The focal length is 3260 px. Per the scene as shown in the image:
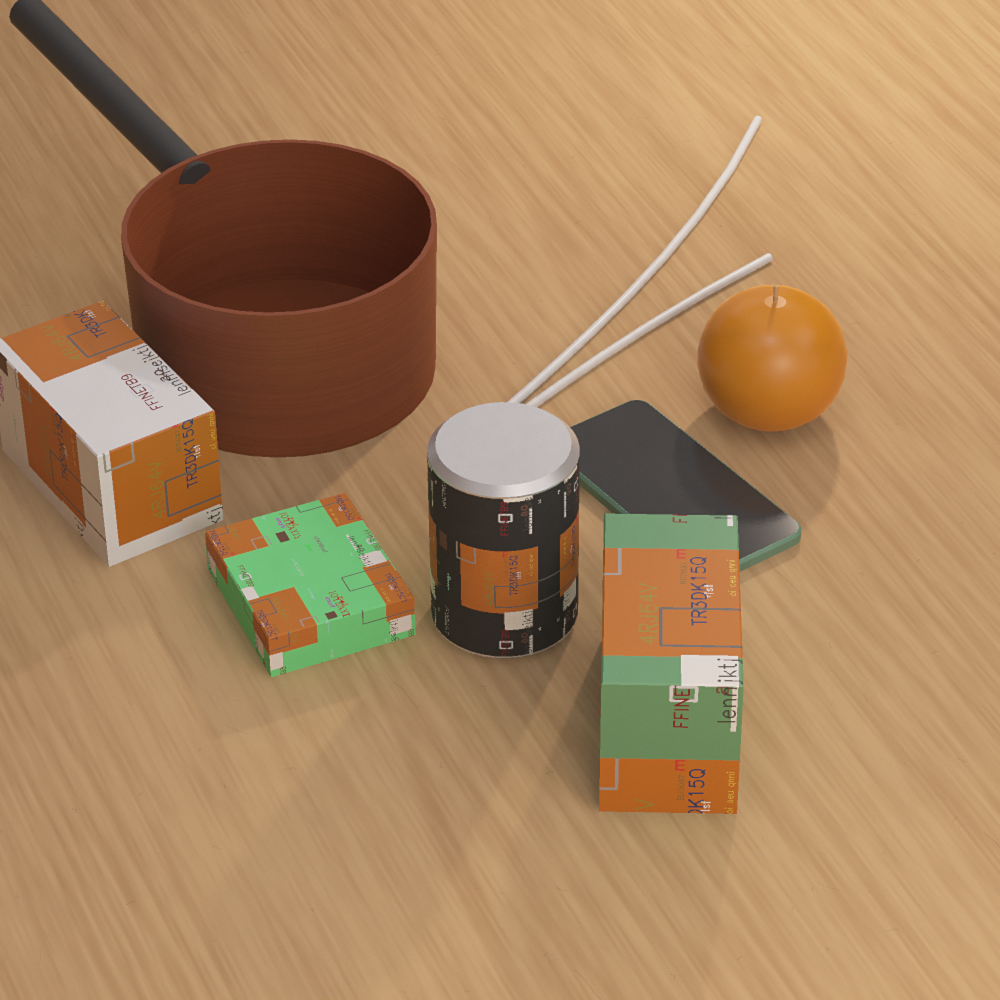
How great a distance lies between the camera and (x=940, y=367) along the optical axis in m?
1.811

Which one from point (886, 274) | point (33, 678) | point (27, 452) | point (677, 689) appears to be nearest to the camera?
point (677, 689)

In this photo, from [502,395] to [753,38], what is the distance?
413 mm

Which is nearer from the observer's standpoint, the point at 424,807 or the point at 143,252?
the point at 424,807

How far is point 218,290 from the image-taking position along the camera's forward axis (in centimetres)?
186.5

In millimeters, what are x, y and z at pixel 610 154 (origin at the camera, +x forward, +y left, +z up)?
(1984, -67, 210)

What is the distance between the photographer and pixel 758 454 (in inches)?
68.92

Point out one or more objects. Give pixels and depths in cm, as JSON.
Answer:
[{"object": "can", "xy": [504, 529], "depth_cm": 156.6}, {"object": "box", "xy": [108, 433], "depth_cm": 164.9}]

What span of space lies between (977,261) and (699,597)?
44.3 centimetres

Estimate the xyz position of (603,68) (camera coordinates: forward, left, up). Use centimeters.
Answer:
(206.2, -6.5, 27.3)

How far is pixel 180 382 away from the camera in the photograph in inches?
66.25

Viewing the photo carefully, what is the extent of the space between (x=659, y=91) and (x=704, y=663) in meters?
0.637

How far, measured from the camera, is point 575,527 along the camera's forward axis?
5.239ft

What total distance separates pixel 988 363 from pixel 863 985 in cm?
47.9

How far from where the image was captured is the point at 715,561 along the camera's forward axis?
1.553 metres

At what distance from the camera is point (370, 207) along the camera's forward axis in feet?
6.000

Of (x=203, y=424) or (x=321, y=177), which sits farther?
(x=321, y=177)

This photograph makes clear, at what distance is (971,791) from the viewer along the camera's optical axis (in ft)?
5.073
